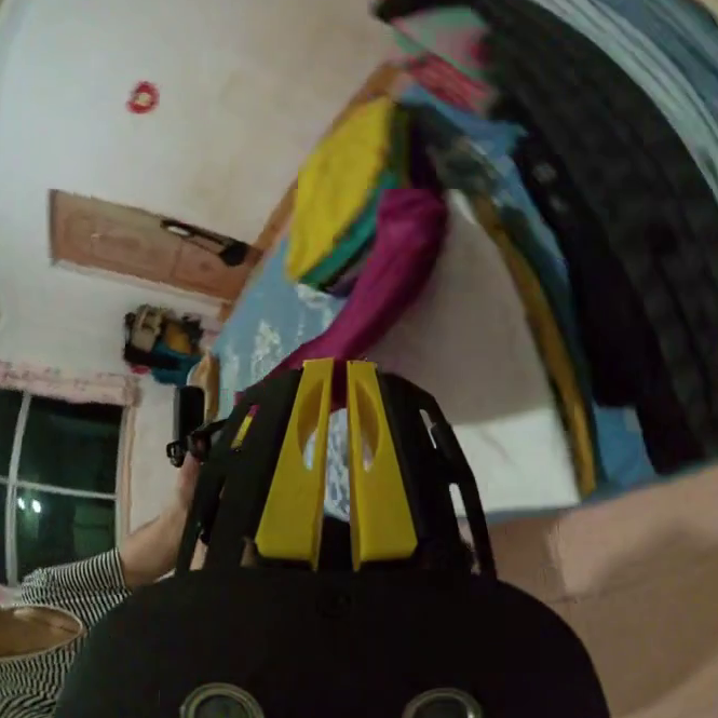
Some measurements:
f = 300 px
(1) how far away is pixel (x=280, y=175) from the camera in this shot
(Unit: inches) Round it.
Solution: 110
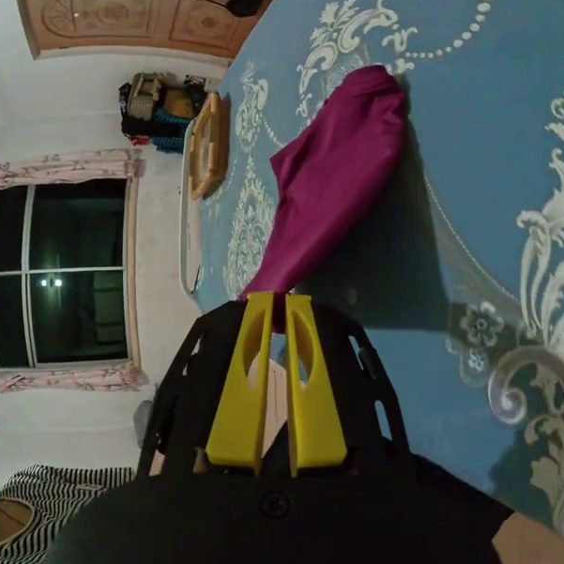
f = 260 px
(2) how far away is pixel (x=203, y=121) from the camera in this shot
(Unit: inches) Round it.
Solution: 44
